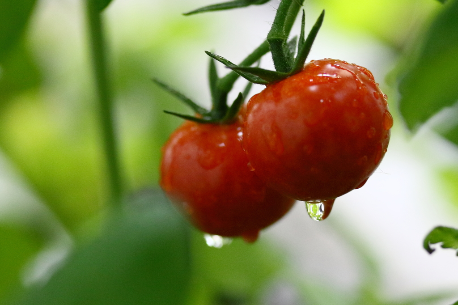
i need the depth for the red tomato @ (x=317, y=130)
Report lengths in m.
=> 0.137 m or so.
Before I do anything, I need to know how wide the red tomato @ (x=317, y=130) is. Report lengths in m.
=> Approximately 0.028 m.
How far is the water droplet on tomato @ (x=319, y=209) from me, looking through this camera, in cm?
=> Somewhere near 16.1 cm.
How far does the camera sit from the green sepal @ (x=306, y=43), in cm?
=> It's about 14.0 cm away.
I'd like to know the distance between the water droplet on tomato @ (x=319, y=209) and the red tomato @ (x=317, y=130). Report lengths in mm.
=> About 29 mm, straight-line.
